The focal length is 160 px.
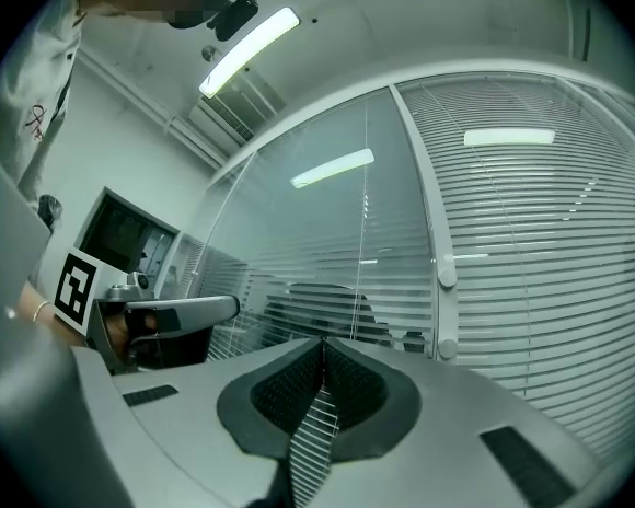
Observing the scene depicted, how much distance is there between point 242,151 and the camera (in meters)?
1.66

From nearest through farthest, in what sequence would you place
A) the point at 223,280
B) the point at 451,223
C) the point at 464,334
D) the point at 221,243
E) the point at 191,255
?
the point at 464,334, the point at 451,223, the point at 223,280, the point at 221,243, the point at 191,255

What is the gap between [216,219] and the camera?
97.4 centimetres

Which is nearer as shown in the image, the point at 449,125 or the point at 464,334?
the point at 464,334

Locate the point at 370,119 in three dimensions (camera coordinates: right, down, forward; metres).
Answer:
(0.244, -0.625, 0.623)

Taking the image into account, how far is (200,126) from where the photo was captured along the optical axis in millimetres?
1671

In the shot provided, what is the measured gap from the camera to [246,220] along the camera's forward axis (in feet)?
2.55

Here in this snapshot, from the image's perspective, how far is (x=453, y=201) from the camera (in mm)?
296

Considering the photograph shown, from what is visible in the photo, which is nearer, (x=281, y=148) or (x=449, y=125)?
(x=449, y=125)

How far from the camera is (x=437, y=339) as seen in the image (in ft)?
0.72

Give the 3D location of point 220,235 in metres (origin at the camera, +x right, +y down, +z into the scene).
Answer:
(-0.567, -0.105, 0.888)

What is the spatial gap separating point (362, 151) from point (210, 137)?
97.62 inches

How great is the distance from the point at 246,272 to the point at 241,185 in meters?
0.80

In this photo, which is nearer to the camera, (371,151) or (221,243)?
(371,151)

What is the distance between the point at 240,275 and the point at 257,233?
18.5cm

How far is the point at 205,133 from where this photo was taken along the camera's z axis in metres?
1.76

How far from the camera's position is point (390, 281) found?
0.32 m

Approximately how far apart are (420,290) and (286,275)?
0.35 m

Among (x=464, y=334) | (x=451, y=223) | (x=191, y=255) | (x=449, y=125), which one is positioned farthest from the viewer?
(x=191, y=255)

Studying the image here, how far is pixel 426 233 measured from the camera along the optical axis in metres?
0.32

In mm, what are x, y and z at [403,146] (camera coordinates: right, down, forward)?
(283, -358, 452)

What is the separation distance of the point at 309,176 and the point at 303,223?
24.9 centimetres

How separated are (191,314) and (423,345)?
1.121ft
